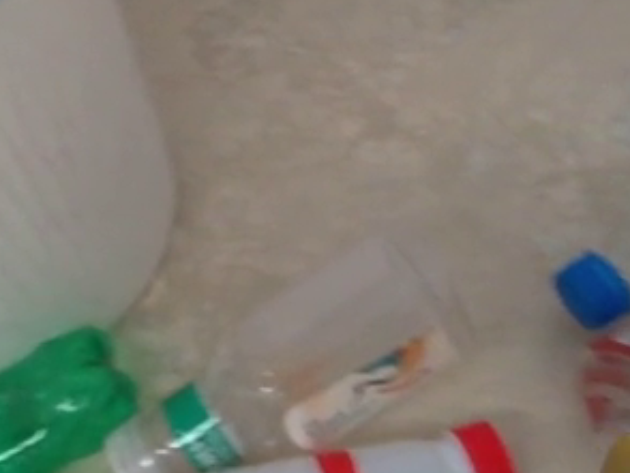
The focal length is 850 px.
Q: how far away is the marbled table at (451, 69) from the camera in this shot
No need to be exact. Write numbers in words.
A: five hundred thirteen millimetres
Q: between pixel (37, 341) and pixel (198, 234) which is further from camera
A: pixel (198, 234)
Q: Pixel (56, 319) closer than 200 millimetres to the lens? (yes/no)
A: no
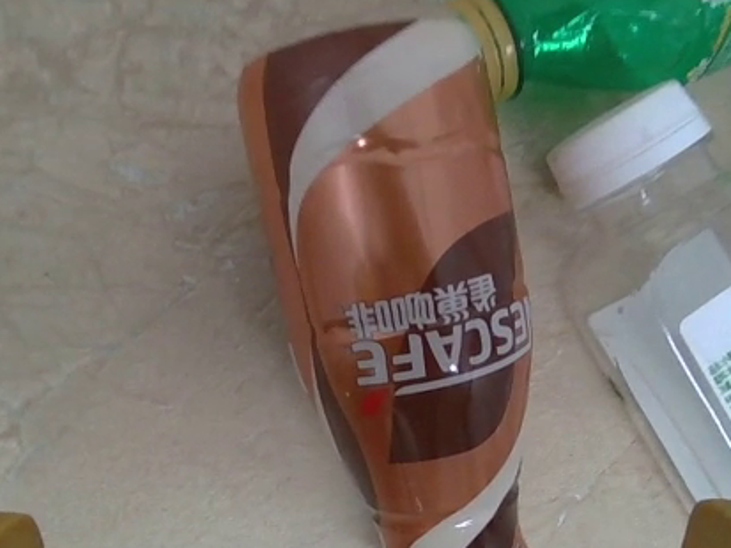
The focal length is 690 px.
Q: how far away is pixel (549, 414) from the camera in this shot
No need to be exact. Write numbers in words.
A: two hundred one millimetres
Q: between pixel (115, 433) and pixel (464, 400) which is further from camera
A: pixel (115, 433)
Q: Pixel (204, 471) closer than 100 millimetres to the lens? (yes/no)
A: no
